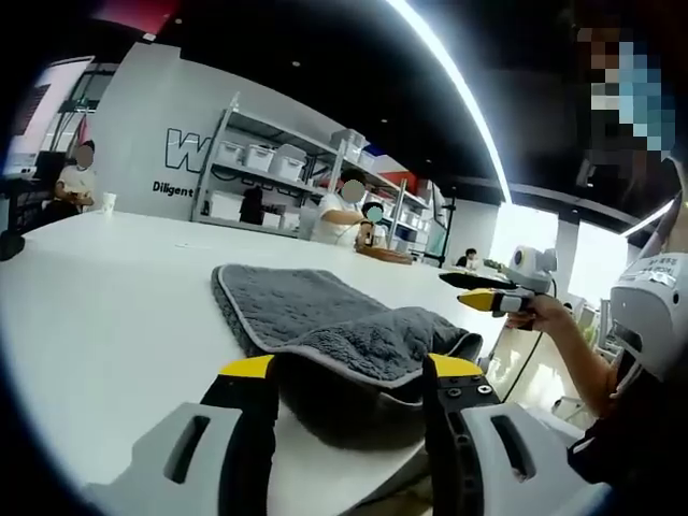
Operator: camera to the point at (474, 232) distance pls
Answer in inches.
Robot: 195.4 in
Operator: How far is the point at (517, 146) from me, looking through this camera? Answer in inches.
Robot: 101.6 in
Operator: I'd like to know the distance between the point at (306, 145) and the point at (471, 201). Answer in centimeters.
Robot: 440.1 cm
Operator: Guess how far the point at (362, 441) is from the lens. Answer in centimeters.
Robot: 10.9 cm
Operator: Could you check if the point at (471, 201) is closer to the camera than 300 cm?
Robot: no
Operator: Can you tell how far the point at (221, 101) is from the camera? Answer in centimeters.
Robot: 202.3 cm
